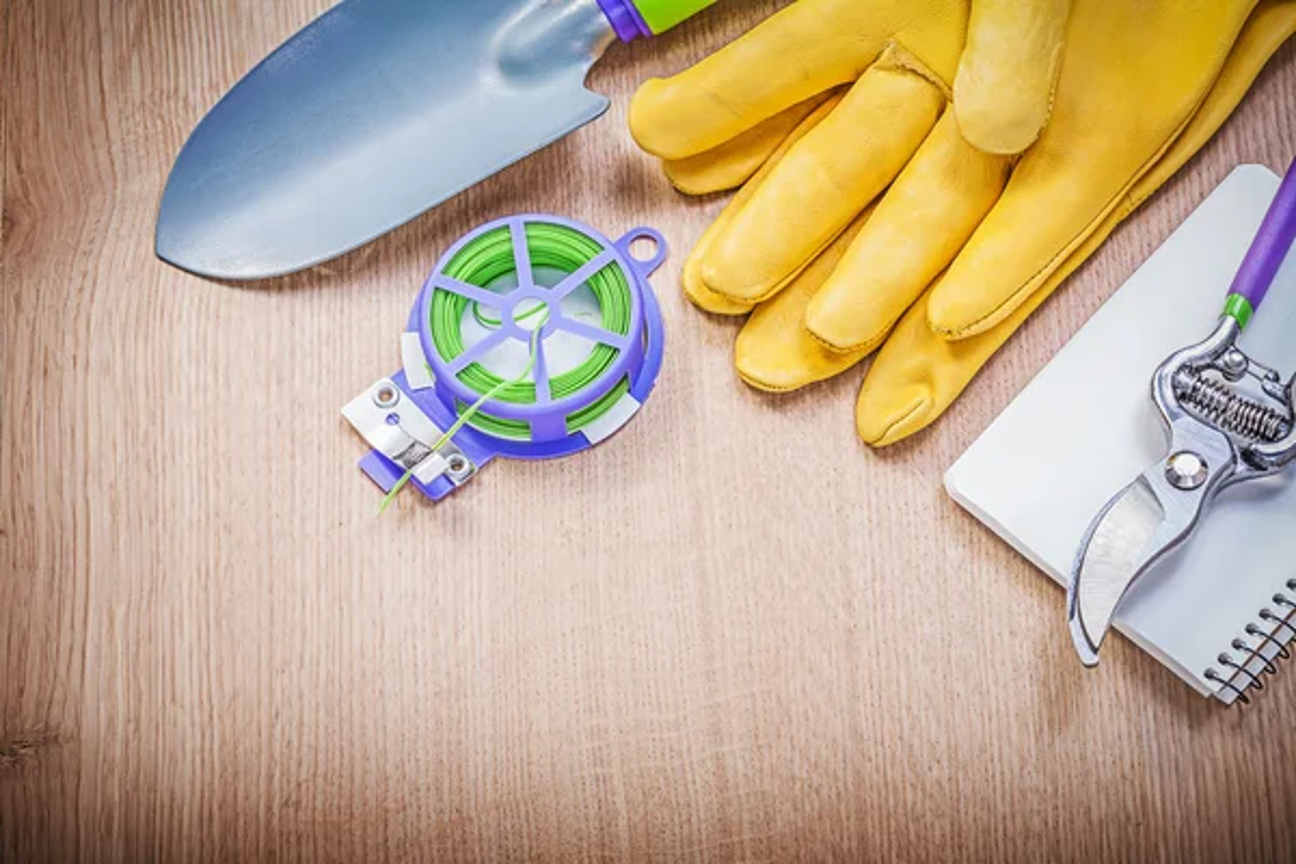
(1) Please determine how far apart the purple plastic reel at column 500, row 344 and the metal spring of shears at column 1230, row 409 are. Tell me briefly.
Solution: Approximately 0.235m.
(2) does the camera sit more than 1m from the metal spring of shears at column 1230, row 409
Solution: No.
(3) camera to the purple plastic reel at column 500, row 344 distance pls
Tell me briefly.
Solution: Close to 0.640m.
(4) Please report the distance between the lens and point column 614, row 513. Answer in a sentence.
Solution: Point column 614, row 513 sits about 0.643m away.
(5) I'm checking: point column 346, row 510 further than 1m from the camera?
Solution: No.
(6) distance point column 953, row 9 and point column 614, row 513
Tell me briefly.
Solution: approx 0.196m
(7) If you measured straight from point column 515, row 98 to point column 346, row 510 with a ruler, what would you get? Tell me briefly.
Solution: Roughly 0.150m in a straight line.
